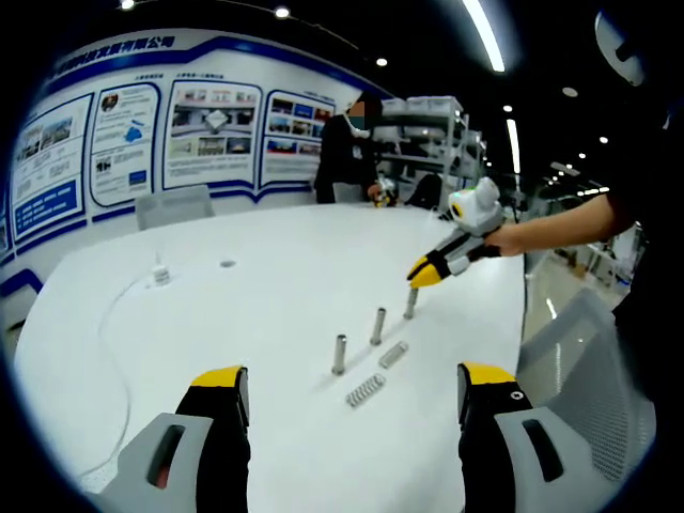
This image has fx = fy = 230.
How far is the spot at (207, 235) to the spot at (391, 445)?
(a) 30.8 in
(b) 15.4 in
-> (a)
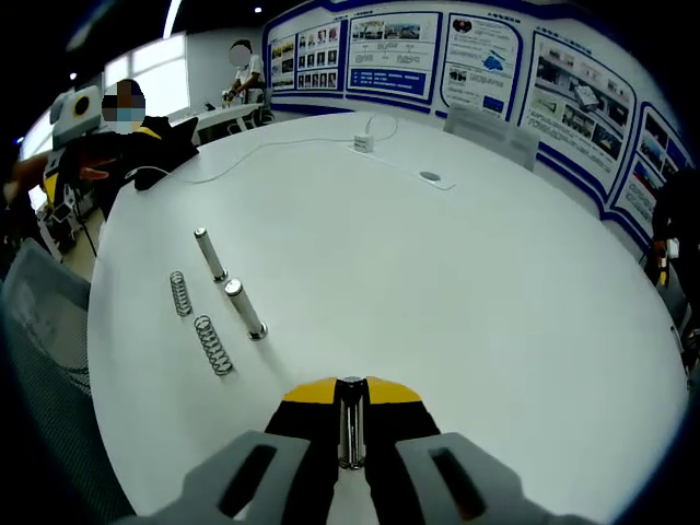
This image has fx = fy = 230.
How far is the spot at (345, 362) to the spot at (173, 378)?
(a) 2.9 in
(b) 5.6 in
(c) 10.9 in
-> (b)
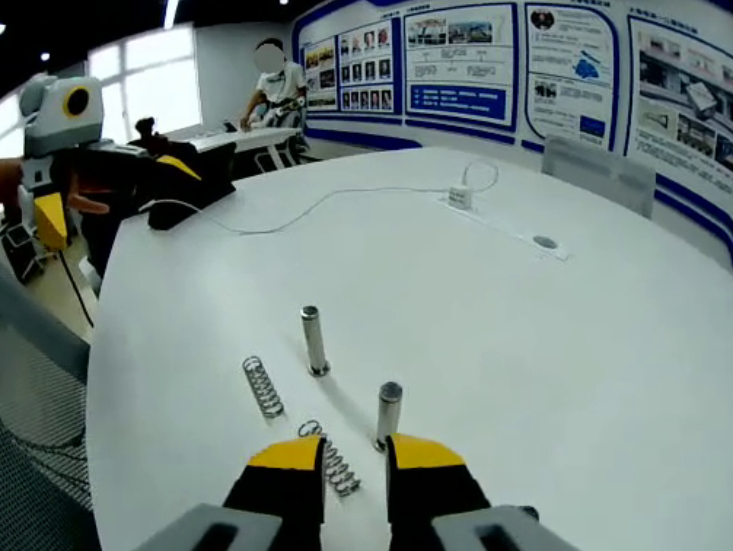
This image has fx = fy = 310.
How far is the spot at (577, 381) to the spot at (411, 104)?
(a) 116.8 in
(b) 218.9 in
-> (a)
